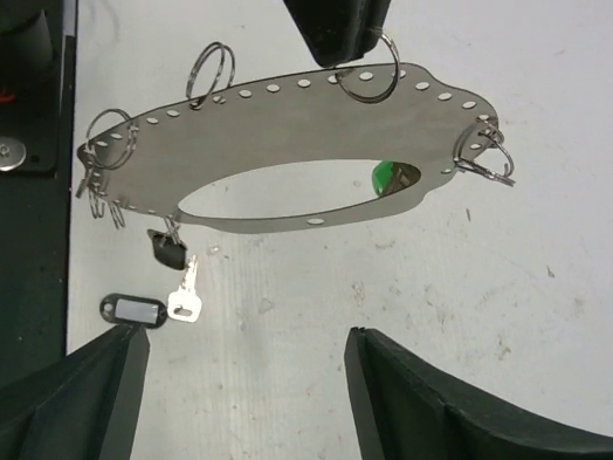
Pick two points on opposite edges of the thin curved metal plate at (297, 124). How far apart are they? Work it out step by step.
True size ≈ 13.3 cm
Edges: (108, 180), (497, 122)
Size in pixels = √((497 - 108)² + (180 - 122)²) = 393 px
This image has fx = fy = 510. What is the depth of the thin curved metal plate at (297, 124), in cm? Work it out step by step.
Distance from the camera = focal length · true size / size in pixels = 510 · 13.3 / 393 = 17.3 cm
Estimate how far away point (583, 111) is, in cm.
53.9
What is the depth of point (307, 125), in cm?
16.4
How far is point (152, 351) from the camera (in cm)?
36.8
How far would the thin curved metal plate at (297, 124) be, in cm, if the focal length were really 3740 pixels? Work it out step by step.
Distance from the camera = focal length · true size / size in pixels = 3740 · 13.3 / 393 = 126.6 cm
